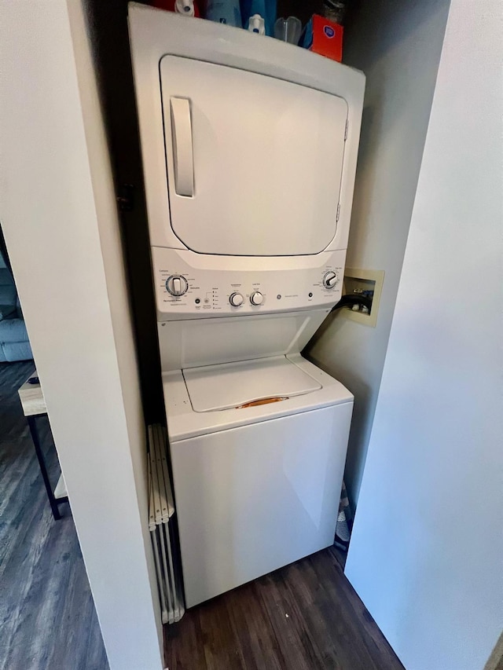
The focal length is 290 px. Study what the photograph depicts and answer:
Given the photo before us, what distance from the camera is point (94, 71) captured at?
0.72m

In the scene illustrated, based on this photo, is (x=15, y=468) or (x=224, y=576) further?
(x=15, y=468)

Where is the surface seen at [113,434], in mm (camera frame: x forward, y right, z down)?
(621, -299, 217)

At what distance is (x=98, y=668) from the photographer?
106 cm

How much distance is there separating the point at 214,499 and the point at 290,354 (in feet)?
2.43

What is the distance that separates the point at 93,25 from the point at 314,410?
133 cm

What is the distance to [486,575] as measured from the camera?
0.74 meters

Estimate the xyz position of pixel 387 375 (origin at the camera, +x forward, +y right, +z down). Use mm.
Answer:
(986, 470, 138)

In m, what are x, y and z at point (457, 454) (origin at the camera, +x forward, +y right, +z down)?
(0.78, 0.57, 0.33)

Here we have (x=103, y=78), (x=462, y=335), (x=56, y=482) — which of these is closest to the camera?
(x=462, y=335)

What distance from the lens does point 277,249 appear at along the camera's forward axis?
3.36 ft

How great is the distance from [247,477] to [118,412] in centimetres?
63

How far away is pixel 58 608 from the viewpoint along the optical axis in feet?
4.07

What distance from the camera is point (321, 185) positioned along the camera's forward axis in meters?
1.01

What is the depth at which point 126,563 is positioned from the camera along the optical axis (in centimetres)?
74

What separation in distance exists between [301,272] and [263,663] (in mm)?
1474

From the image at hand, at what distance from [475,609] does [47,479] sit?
1.88 metres

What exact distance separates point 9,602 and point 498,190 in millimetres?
2279

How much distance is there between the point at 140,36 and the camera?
72 cm

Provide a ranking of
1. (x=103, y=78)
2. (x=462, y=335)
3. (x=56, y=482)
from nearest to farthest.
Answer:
(x=462, y=335), (x=103, y=78), (x=56, y=482)

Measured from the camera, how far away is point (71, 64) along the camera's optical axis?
434 millimetres

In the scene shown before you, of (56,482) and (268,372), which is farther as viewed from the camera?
(56,482)

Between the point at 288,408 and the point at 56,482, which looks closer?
the point at 288,408
